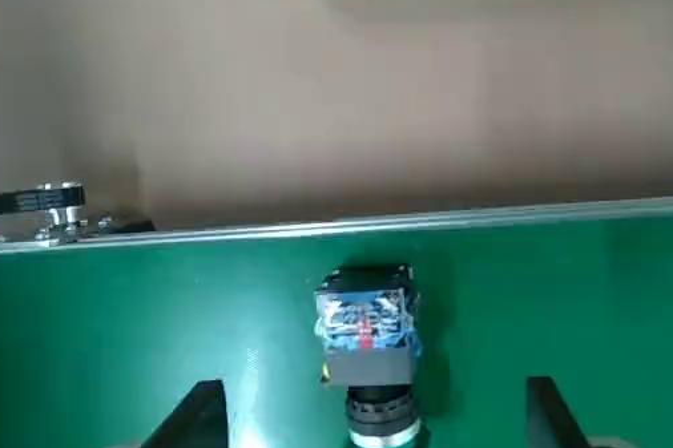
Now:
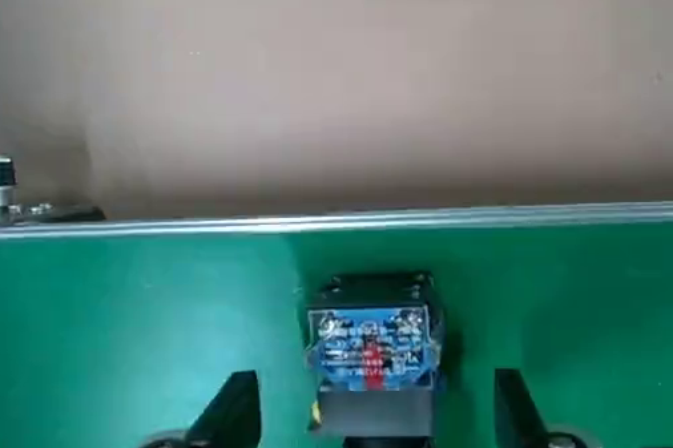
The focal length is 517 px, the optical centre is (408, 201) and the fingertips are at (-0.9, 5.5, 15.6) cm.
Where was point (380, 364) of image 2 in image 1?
[370, 332]
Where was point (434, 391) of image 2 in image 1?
[411, 350]
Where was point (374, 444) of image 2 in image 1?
[369, 391]
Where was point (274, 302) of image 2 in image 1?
[289, 289]
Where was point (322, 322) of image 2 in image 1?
[326, 303]
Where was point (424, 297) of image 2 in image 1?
[401, 282]
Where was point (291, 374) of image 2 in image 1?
[306, 341]
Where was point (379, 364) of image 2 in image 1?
[369, 332]
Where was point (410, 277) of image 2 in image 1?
[395, 267]
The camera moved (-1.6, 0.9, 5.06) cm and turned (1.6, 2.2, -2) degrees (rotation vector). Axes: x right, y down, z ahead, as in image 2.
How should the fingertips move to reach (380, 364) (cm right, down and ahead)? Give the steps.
In image 1: (370, 332)
Lens distortion: small
Without the rotation = (370, 332) rotated by (-1.6, -2.2, 2) degrees = (345, 346)
Parallax in x = 345 - 380 = -35 px
Pixels from centre = 345 - 408 = -63 px
Depth = (focal length × move right - pixels from centre × move ahead) / parallax = (517 × (-1.6) - (-63) × 5.06) / (-35) = (-827.2 - (-318.78)) / (-35) = -508.42 / (-35) = 14.5 cm
Right of the camera = (x - centre x) × depth / focal length = (380 - 408) × 14.5 / 517 = -0.8 cm
Down from the camera = (y - centre y) × depth / focal length = (364 - 201) × 14.5 / 517 = 4.6 cm
Offset = (right, down, depth) - fingertips = (-0.8, 4.6, 14.5) - (-0.9, 5.5, 15.6) = (0.1, -0.9, -1.1) cm
Between the fingers? yes
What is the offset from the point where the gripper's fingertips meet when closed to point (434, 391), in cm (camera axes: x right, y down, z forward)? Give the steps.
In image 1: (411, 350)
Lens distortion: small
Without the rotation = (411, 350) rotated by (-1.6, -2.2, 2) degrees = (386, 366)
Parallax in x = 386 - 434 = -48 px
Pixels from centre = 386 - 408 = -22 px
Depth = (focal length × move right - pixels from centre × move ahead) / parallax = (517 × (-1.6) - (-22) × 5.06) / (-48) = (-827.2 - (-111.32)) / (-48) = -715.88 / (-48) = 14.9 cm
Right of the camera = (x - centre x) × depth / focal length = (434 - 408) × 14.9 / 517 = 0.7 cm
Down from the camera = (y - centre y) × depth / focal length = (391 - 201) × 14.9 / 517 = 5.5 cm
Offset = (right, down, depth) - fingertips = (0.7, 5.5, 14.9) - (-0.9, 5.5, 15.6) = (1.6, 0.0, -0.7) cm
Between the fingers? yes
